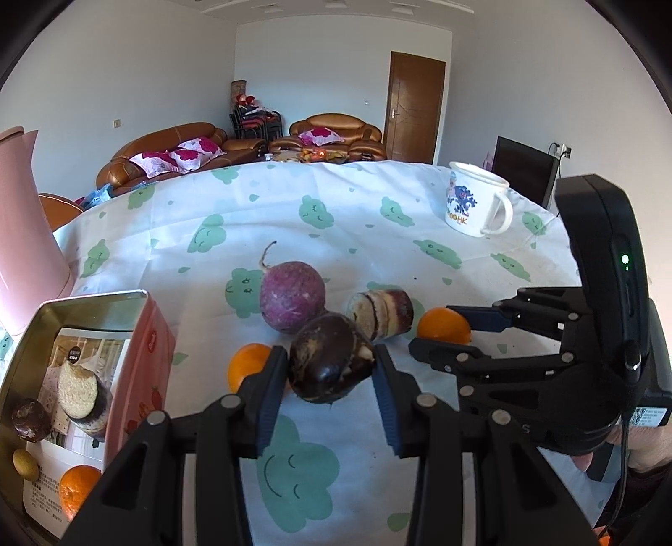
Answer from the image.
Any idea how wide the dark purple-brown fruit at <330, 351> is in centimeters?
The dark purple-brown fruit at <330, 351> is approximately 3.9 cm in width.
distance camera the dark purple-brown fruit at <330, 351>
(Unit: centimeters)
The dark purple-brown fruit at <330, 351> sits 10.4 cm from the camera.
